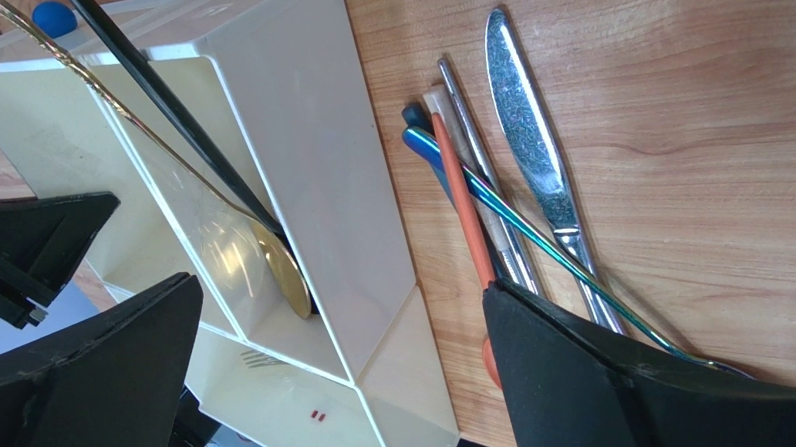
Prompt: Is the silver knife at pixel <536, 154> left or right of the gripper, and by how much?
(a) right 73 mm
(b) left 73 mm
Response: a

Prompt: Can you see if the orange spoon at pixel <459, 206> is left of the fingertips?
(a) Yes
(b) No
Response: b

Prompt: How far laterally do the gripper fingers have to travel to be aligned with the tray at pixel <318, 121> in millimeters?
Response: Left 8 mm

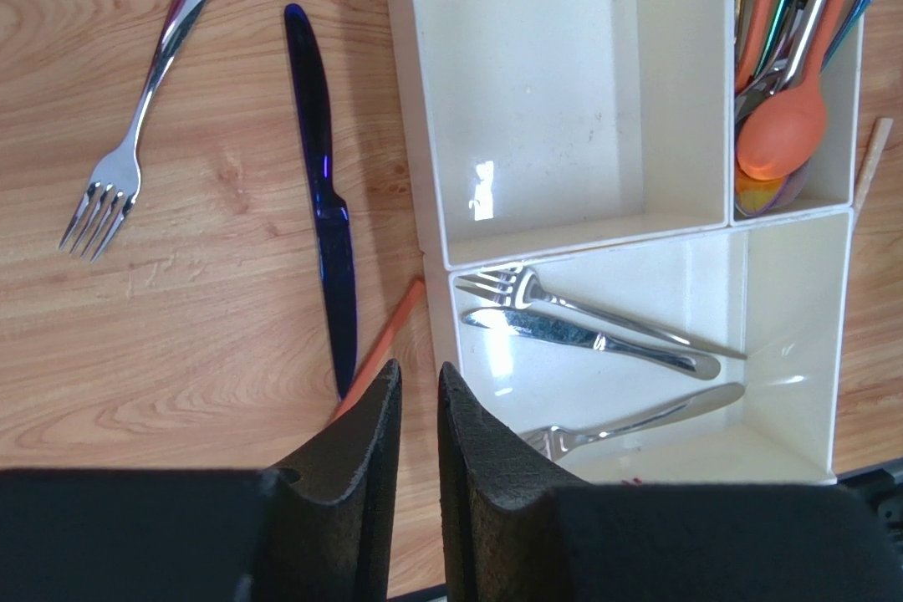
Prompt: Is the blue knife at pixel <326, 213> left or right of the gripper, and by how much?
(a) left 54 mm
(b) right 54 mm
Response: a

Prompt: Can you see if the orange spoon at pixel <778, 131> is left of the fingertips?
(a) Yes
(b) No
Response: b

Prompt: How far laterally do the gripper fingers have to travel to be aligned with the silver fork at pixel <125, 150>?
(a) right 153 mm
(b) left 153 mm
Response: b

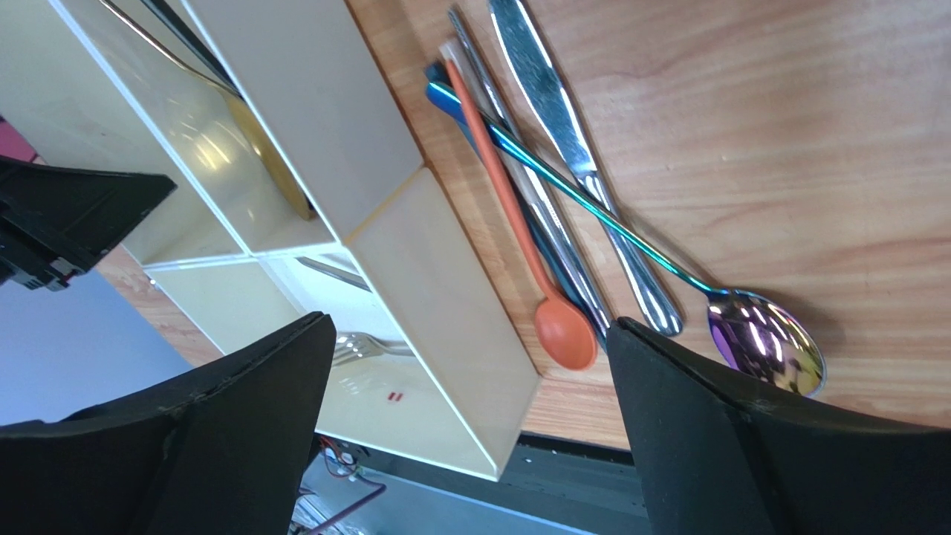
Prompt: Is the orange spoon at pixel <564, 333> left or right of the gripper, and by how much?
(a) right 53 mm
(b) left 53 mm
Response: a

